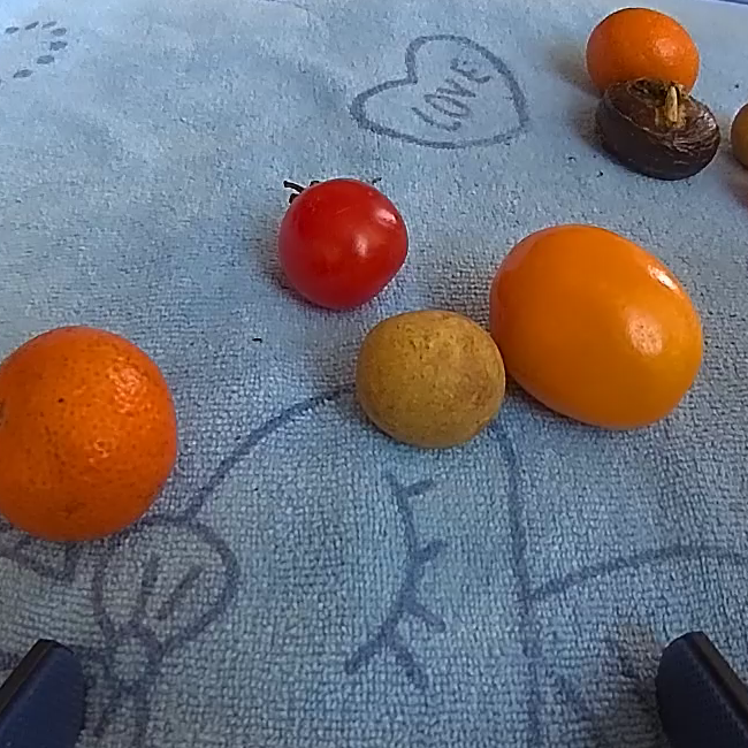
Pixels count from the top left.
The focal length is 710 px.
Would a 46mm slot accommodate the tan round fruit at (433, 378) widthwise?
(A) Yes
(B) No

(A) Yes

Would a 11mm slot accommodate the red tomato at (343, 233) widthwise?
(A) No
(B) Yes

(A) No

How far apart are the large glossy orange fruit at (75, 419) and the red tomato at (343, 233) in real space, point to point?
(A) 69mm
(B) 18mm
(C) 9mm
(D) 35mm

(A) 69mm

